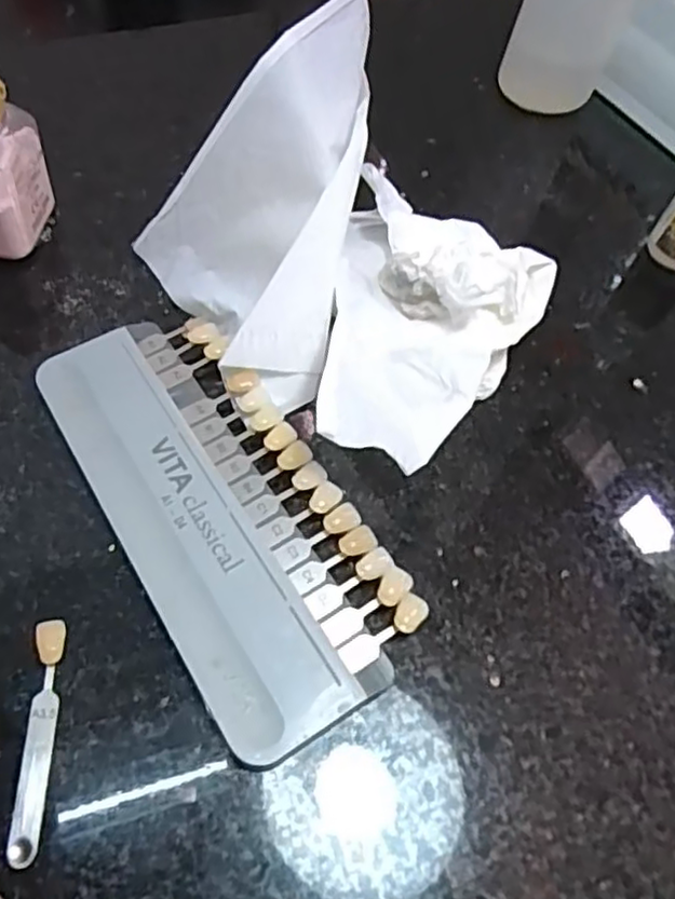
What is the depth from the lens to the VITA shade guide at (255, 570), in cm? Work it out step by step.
Opposite edges: (129, 324), (346, 716)
Actual span parallel to the image plane ≈ 14.3 cm
Apparent span = √((346 − 129)² + (716 − 324)²) = 448 px
Focal length ≈ 720 px
Depth = focal length × actual span / apparent span = 720 × 14.3 / 448 = 23.0 cm
